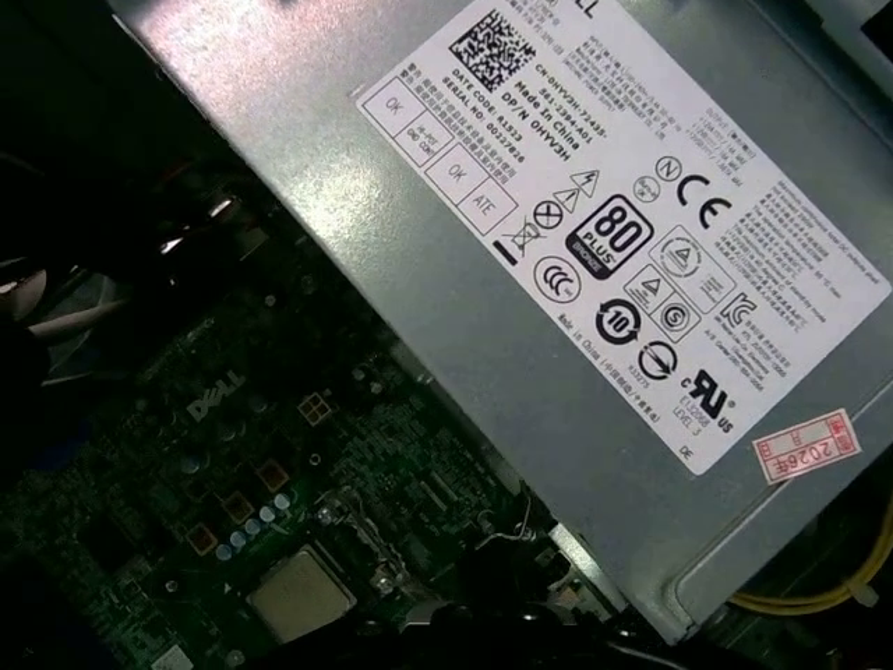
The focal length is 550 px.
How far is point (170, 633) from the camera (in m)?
0.216
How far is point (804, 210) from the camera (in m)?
0.085
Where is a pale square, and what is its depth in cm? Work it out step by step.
Pixel: (300, 593)
Edges: (265, 623), (334, 571)
Size in pixels = √((334 − 265)² + (623 − 571)²) = 86 px
Physical size ≈ 3.3 cm
Depth = focal length × physical size ÷ size in pixels = 550 × 3.3 ÷ 86 = 21.1 cm
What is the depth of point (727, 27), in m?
0.087
